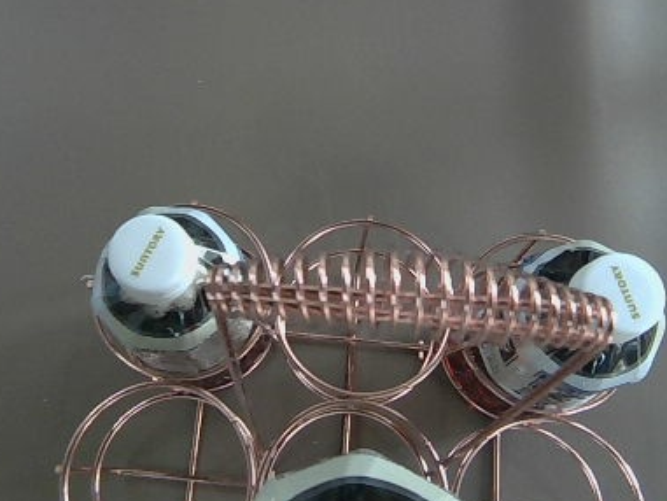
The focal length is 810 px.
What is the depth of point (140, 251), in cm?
29.5
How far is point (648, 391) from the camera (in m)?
0.487
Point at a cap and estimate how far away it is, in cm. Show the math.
Pixel: (153, 251)
Endpoints: (153, 214), (153, 307)
Size in pixels = 307 - 214 = 93 px
Actual size ~ 3.4 cm
Depth = focal length * actual size / size in pixels = 810 * 3.4 / 93 = 29.6 cm
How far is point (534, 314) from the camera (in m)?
0.240
